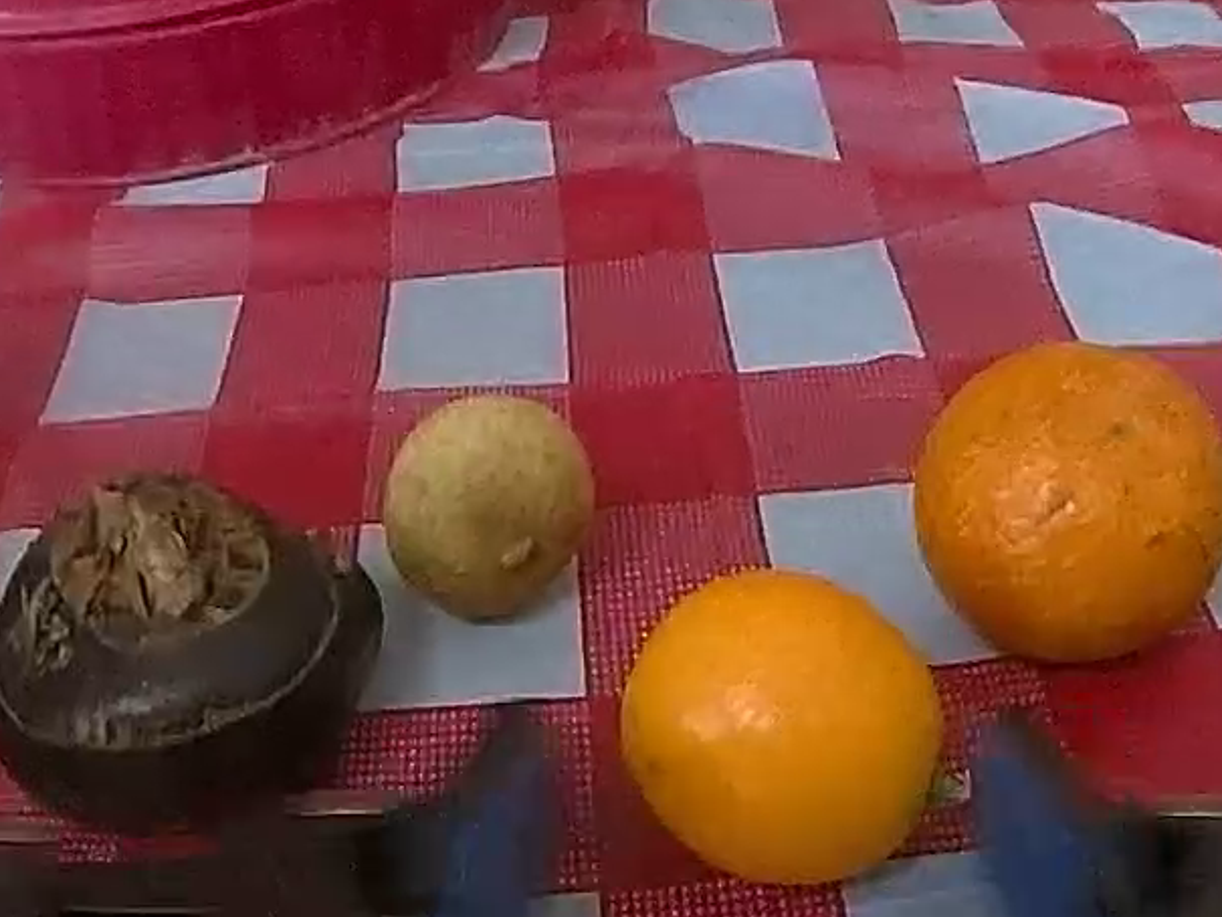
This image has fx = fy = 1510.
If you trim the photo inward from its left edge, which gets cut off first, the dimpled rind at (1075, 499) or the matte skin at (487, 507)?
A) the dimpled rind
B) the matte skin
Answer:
B)
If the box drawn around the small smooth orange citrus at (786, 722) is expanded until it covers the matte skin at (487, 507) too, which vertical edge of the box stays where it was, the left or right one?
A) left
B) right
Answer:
B)
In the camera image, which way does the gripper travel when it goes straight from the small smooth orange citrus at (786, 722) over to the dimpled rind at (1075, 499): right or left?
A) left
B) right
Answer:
B)
